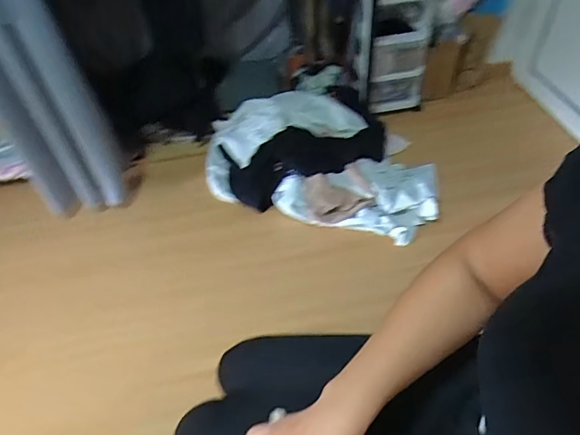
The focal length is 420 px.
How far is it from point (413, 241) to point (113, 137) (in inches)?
42.71

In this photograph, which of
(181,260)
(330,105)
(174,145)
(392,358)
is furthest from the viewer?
(174,145)

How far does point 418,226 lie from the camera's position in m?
1.28

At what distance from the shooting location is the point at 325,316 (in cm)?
114.8

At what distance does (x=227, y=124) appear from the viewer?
1549 mm

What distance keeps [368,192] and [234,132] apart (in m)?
0.55

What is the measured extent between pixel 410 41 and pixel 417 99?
0.868 ft

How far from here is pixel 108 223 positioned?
4.817 feet

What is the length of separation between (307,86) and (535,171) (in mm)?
973

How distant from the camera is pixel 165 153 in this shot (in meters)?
1.60

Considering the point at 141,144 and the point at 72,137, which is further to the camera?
the point at 141,144

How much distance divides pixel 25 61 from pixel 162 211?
0.59m

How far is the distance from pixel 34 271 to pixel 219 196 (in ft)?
2.10

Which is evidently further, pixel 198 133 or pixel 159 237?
pixel 198 133

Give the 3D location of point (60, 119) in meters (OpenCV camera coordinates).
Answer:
(-0.713, -0.303, 1.306)

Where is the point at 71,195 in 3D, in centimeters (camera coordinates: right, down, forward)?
(-75.6, -7.7, 145.3)

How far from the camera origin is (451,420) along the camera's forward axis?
0.45m

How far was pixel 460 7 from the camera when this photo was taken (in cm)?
141.9

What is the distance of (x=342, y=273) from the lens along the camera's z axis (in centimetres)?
119.6

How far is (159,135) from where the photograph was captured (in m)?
1.60

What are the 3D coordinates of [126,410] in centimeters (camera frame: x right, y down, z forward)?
(-41.2, 48.7, 105.9)

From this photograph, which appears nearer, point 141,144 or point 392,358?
point 392,358

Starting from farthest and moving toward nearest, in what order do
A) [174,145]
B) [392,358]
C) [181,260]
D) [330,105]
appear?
[174,145], [330,105], [181,260], [392,358]
